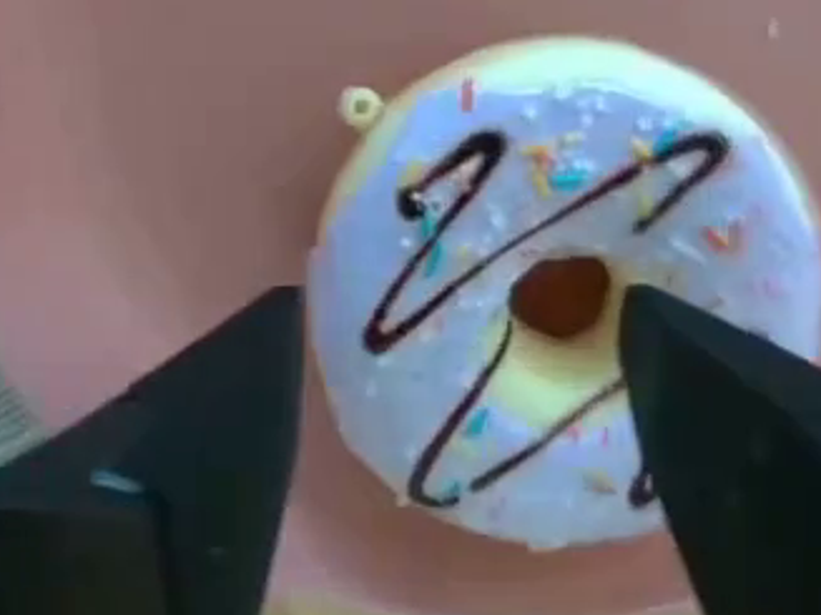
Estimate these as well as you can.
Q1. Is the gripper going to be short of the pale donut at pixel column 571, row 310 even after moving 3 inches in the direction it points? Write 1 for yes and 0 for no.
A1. 0

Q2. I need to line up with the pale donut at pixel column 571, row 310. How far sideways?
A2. right 0.7 inches

